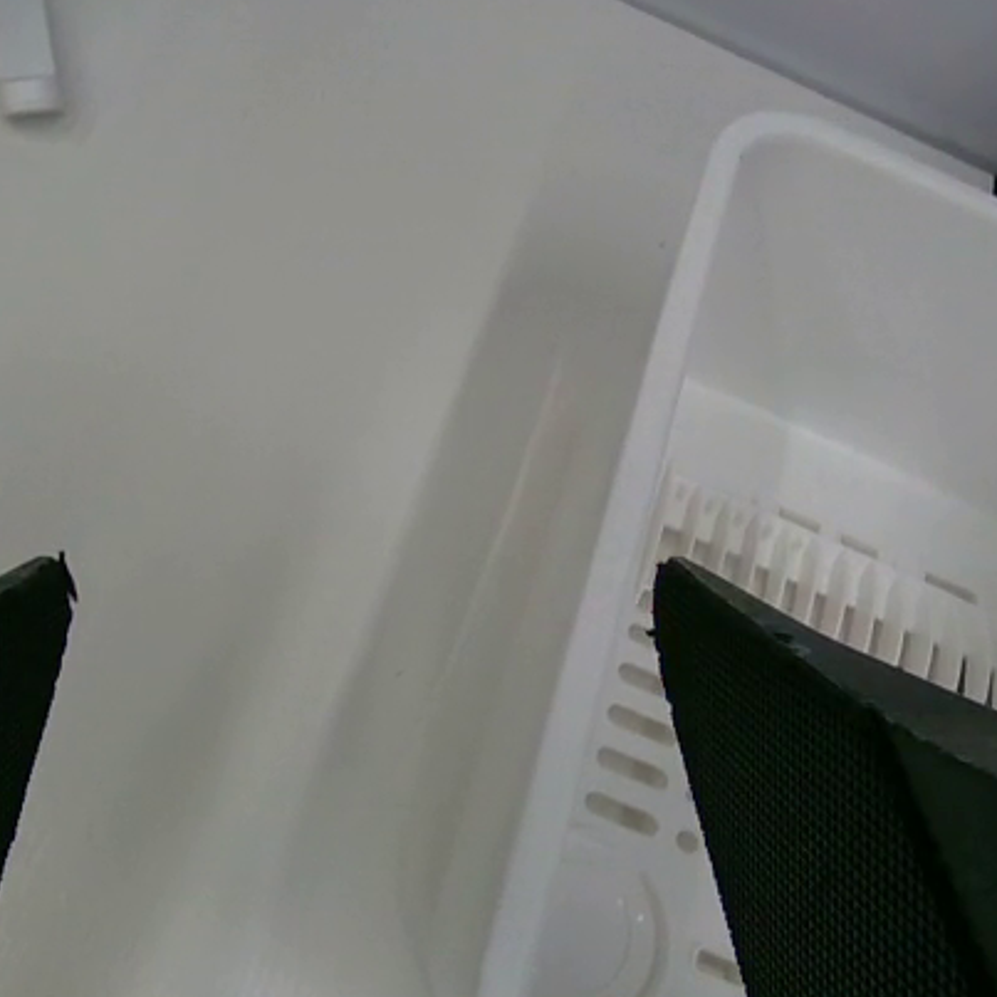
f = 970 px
What's the distance between the gripper's fingertips and the white bin seen at (904, 416)?
[A] 10.5 cm
[B] 39.1 cm
[C] 5.4 cm
[D] 20.2 cm
[B]
